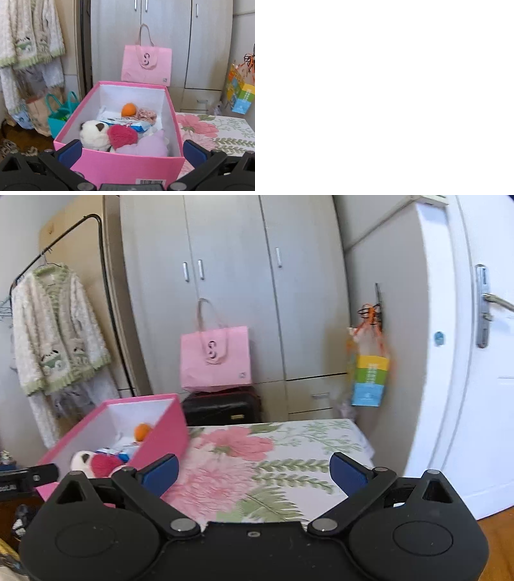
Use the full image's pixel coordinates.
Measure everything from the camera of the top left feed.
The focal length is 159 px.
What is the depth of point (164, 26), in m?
0.963
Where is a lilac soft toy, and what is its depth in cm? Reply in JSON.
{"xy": [148, 146], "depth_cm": 28.3}
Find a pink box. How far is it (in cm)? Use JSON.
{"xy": [129, 169], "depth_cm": 22.3}
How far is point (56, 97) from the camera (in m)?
1.181
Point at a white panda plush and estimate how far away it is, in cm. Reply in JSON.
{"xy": [93, 133], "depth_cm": 32.1}
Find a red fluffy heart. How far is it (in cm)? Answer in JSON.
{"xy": [122, 135], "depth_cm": 31.8}
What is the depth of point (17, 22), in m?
0.684
